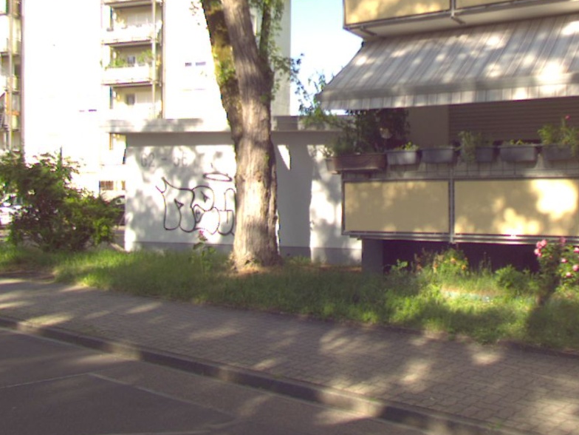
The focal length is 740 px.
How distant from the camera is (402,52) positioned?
31.2ft

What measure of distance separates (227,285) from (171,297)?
839mm

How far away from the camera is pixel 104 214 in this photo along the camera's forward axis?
15565 millimetres

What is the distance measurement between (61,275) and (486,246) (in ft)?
25.6

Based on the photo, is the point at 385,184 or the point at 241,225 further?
the point at 241,225

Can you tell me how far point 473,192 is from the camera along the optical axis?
892 cm

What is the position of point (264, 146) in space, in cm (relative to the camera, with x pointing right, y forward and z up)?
(-39, 1180, 110)

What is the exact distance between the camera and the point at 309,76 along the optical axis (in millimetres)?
10185

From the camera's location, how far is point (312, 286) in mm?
9327

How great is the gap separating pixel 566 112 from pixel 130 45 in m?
44.4

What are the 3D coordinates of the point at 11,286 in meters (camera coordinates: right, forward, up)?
(-4.48, 12.15, -1.08)

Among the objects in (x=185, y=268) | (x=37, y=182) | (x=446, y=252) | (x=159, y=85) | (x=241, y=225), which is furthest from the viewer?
(x=159, y=85)

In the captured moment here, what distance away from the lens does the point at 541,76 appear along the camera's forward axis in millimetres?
7738

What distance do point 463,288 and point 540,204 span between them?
1.32 meters

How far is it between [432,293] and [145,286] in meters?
4.33

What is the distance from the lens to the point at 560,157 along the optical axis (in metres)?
8.34

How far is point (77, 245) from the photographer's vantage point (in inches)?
611

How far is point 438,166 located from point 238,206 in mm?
5984

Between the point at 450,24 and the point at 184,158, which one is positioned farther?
the point at 184,158

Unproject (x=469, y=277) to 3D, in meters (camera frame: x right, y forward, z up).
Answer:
(2.13, 8.66, -0.68)

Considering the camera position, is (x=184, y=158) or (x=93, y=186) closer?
(x=184, y=158)

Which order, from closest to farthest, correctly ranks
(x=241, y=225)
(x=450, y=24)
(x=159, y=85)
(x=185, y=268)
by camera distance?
(x=450, y=24) → (x=185, y=268) → (x=241, y=225) → (x=159, y=85)

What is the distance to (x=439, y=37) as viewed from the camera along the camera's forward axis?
373 inches
